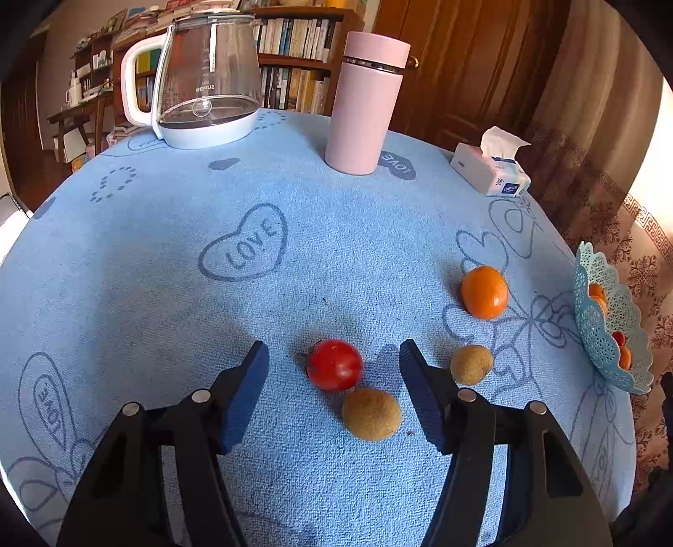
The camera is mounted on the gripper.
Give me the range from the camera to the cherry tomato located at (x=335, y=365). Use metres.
0.114 m
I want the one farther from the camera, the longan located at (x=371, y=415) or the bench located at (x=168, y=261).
The bench
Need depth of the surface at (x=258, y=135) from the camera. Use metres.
0.307 m
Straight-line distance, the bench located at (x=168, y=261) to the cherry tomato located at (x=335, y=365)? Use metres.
0.132 m
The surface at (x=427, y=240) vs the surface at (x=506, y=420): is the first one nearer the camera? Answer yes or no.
No
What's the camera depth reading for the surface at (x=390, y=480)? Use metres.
0.098 m
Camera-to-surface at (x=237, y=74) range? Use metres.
0.234 m
